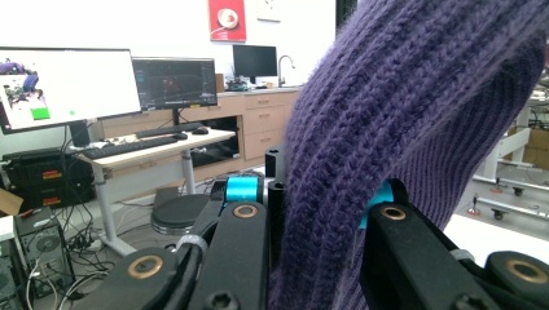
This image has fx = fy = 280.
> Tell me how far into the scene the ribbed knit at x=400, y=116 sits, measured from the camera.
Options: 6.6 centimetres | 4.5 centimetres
6.6 centimetres
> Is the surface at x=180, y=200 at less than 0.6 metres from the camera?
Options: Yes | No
No
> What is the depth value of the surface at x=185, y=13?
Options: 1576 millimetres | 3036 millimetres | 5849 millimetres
3036 millimetres
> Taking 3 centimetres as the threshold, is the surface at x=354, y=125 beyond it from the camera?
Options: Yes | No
Yes
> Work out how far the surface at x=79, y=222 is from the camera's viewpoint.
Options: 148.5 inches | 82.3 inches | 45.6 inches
82.3 inches
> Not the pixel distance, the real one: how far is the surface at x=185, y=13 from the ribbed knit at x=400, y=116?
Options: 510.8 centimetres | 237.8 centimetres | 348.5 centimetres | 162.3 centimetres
348.5 centimetres
